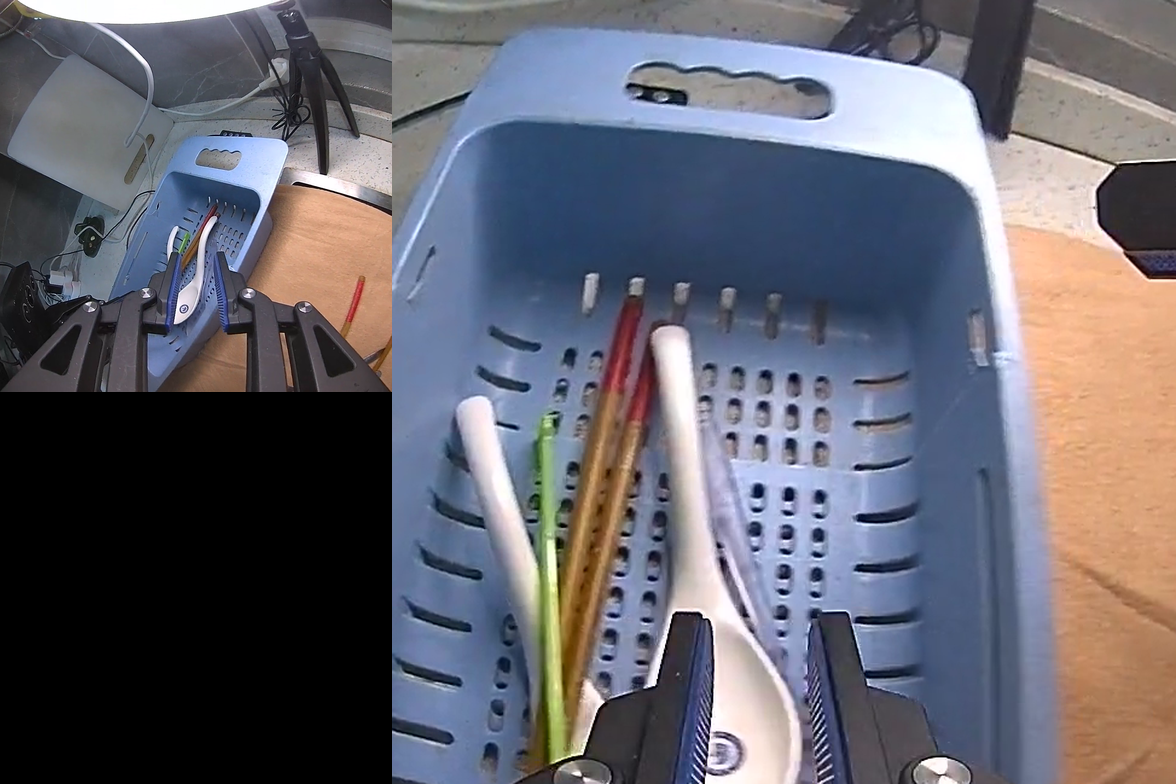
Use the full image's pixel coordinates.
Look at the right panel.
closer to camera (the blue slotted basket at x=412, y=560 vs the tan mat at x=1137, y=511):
the blue slotted basket
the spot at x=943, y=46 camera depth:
15 inches
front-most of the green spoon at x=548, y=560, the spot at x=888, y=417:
the green spoon at x=548, y=560
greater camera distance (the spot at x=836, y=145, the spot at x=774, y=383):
the spot at x=774, y=383
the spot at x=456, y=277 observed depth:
9 inches
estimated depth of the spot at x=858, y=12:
13 inches
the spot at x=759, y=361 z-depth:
11 inches
